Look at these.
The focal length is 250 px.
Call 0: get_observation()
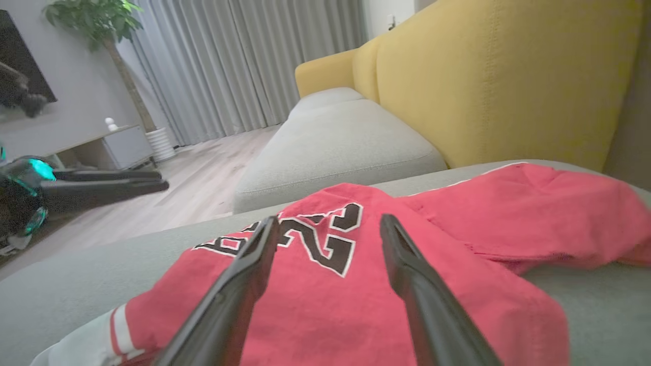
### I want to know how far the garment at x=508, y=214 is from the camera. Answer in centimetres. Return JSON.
{"result_cm": 21.6}

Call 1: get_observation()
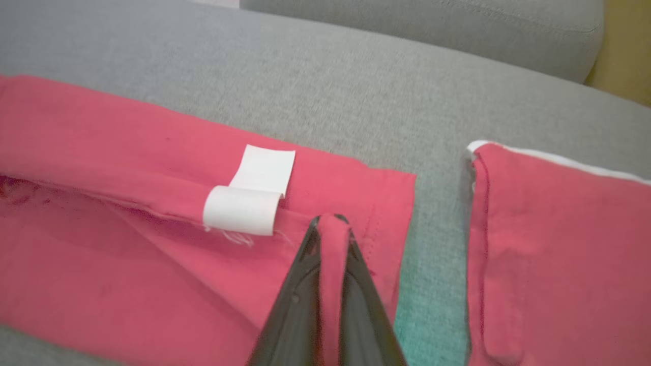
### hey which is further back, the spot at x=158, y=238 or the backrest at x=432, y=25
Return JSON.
{"result": "backrest at x=432, y=25"}

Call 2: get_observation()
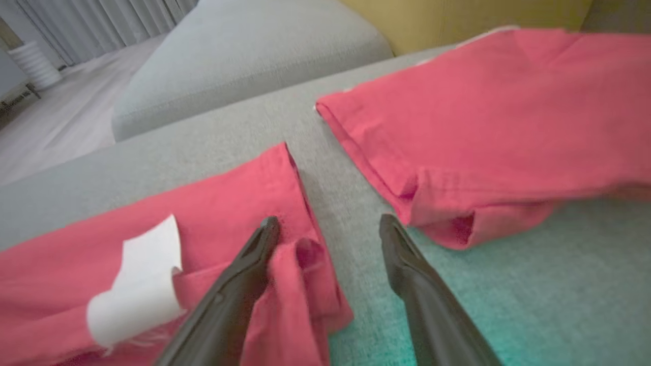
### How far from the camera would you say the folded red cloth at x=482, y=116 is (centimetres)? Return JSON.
{"result_cm": 11.7}

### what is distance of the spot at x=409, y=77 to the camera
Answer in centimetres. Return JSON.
{"result_cm": 16.0}

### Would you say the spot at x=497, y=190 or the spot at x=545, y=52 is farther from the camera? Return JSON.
{"result": "spot at x=545, y=52"}

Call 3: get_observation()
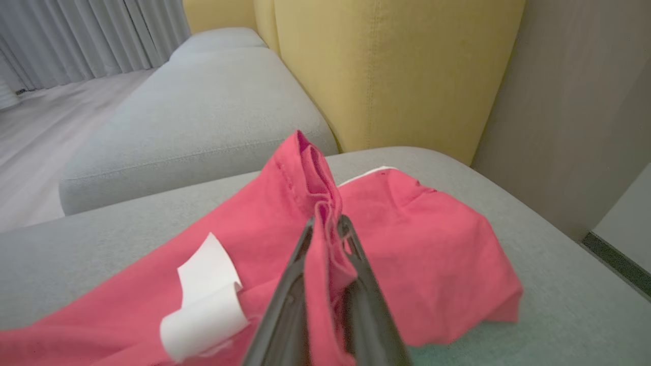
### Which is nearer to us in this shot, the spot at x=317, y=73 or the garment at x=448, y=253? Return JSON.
{"result": "garment at x=448, y=253"}

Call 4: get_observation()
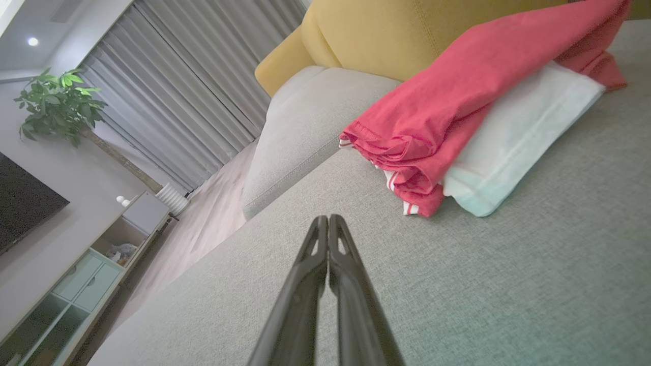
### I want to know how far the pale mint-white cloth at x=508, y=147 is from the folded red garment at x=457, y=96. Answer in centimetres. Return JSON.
{"result_cm": 5.3}

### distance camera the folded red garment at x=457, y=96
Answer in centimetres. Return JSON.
{"result_cm": 18.8}

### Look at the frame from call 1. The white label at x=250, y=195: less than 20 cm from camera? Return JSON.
{"result": true}

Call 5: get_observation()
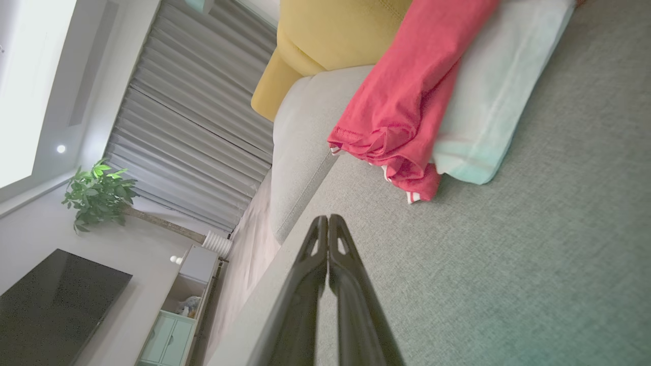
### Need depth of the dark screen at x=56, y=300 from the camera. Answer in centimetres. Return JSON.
{"result_cm": 192.9}

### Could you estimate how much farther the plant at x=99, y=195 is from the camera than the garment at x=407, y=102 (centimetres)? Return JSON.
{"result_cm": 255.9}

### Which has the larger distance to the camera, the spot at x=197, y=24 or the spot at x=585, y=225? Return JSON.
{"result": "spot at x=197, y=24"}

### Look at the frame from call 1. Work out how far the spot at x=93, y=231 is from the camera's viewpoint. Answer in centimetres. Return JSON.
{"result_cm": 12.6}

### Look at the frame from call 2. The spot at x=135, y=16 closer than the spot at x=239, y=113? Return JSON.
{"result": false}

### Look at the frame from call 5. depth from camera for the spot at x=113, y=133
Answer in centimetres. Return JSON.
{"result_cm": 325.4}

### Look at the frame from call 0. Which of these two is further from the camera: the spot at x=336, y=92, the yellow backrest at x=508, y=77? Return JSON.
{"result": "spot at x=336, y=92"}

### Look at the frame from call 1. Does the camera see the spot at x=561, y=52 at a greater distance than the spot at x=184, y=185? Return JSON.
{"result": true}

